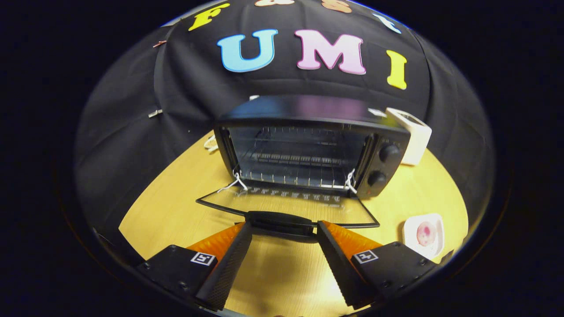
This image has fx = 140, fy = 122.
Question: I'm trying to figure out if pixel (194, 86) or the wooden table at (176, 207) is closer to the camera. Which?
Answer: Of the wooden table at (176, 207) and pixel (194, 86), the one nearer the lens is the wooden table at (176, 207).

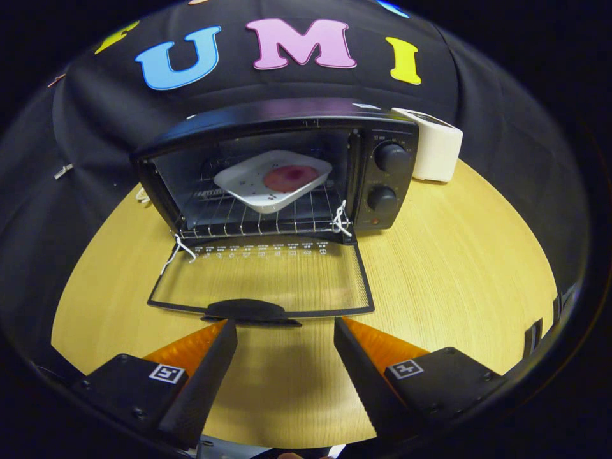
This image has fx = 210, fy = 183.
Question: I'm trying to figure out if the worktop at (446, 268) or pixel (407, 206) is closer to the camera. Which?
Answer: Of pixel (407, 206) and the worktop at (446, 268), the one nearer the lens is the worktop at (446, 268).

